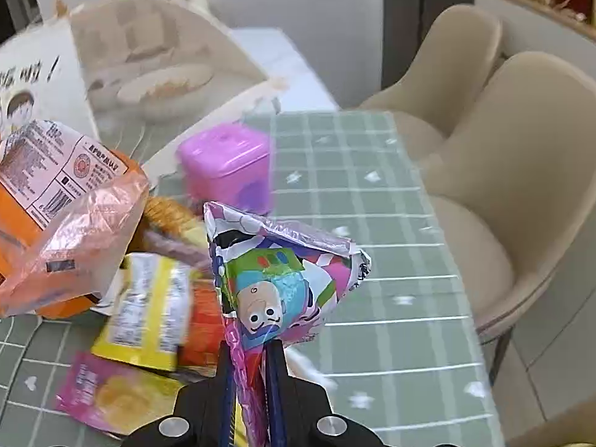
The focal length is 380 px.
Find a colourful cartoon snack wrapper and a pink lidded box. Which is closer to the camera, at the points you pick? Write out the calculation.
Colourful cartoon snack wrapper: at (279, 282), depth ≈ 11.9 cm
Pink lidded box: at (226, 165), depth ≈ 34.7 cm
Depths: 11.9 < 34.7
Closer: colourful cartoon snack wrapper
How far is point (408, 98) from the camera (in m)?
1.170
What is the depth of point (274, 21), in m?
1.702
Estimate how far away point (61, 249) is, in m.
0.185
